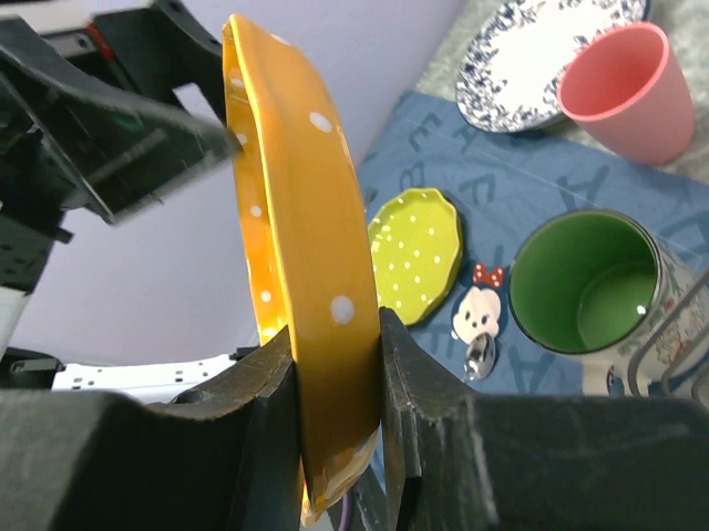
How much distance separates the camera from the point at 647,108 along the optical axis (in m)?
0.306

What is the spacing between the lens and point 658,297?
0.799ft

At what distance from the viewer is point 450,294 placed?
505mm

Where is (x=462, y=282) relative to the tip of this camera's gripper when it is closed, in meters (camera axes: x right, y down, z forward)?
(0.119, 0.004, 0.348)

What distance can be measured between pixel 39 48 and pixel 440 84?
0.565 metres

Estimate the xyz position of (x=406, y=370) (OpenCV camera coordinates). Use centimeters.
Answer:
(0.9, 2.2, 8.9)

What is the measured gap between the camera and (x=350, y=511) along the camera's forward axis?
51.6 cm

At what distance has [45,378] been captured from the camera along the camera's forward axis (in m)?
0.472

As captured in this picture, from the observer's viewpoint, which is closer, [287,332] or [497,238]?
[287,332]

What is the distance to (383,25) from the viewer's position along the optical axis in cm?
69.0

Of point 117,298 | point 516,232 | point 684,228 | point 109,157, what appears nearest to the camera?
point 109,157

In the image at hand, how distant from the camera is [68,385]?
1.541ft

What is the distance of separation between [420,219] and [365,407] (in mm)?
488

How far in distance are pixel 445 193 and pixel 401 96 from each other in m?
0.266

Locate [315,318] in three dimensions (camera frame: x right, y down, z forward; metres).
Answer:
(-0.011, 0.013, 0.100)

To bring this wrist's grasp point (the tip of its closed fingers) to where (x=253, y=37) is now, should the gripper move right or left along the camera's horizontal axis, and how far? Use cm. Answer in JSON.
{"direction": "left", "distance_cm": 2.5}

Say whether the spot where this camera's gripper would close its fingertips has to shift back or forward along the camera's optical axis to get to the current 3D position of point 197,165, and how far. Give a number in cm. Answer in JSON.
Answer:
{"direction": "forward", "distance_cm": 5.3}

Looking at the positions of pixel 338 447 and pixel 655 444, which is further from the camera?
pixel 338 447

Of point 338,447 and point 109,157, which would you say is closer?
point 338,447

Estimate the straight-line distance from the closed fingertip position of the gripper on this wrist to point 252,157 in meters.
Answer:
0.131

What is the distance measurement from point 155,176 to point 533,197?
374 millimetres

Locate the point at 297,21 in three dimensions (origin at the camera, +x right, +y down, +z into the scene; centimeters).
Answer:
(-9.7, -35.8, 64.0)

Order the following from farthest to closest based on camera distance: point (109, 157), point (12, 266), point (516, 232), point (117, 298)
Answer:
point (117, 298), point (516, 232), point (12, 266), point (109, 157)

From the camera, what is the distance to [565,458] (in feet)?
0.100

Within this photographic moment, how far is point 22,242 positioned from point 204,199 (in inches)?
16.71

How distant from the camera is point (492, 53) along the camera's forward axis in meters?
0.550

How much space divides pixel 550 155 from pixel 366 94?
369mm
